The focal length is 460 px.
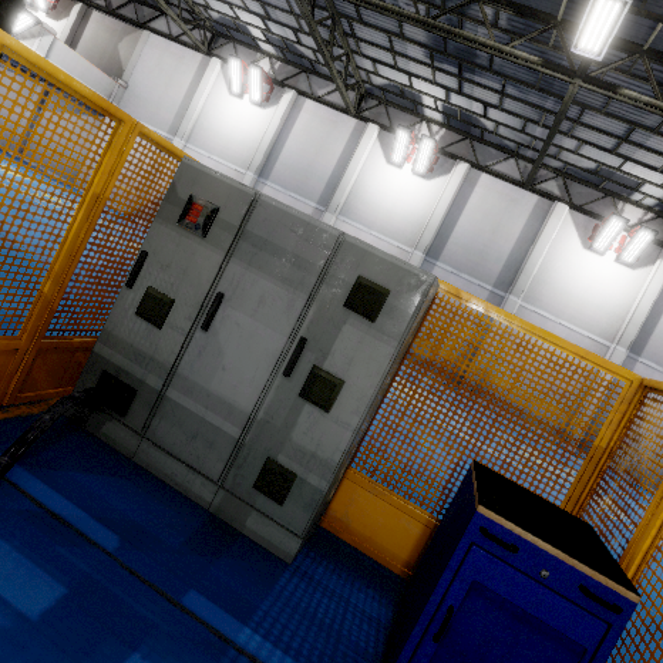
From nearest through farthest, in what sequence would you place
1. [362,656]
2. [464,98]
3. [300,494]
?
[362,656] → [300,494] → [464,98]

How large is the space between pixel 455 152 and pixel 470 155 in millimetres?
569

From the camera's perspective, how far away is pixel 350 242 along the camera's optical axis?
3.07 meters

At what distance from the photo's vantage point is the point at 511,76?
12.3m

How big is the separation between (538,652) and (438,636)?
1.54 feet

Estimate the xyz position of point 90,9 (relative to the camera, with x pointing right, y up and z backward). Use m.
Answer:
(-11.50, 15.56, -22.21)

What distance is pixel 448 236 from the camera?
17.4 meters

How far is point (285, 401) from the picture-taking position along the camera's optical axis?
320 centimetres

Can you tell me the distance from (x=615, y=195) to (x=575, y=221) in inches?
64.7

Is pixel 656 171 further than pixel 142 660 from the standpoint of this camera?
Yes

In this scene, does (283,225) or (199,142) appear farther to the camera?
(199,142)

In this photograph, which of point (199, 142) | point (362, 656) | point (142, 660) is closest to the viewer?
point (142, 660)

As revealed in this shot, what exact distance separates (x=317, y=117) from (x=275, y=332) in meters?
18.1

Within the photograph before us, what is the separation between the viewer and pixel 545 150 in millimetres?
12907

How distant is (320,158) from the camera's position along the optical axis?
61.9ft

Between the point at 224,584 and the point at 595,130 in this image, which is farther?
the point at 595,130

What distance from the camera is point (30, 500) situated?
109 inches

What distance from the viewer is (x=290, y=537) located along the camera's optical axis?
10.5ft

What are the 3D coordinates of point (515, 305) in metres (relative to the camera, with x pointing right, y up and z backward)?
(6.94, 1.02, -16.52)

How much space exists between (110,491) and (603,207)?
18.1 metres

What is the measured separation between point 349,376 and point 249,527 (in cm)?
128

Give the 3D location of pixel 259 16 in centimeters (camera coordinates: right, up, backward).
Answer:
(-259, 1164, -1653)

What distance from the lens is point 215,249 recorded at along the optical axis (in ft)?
11.0
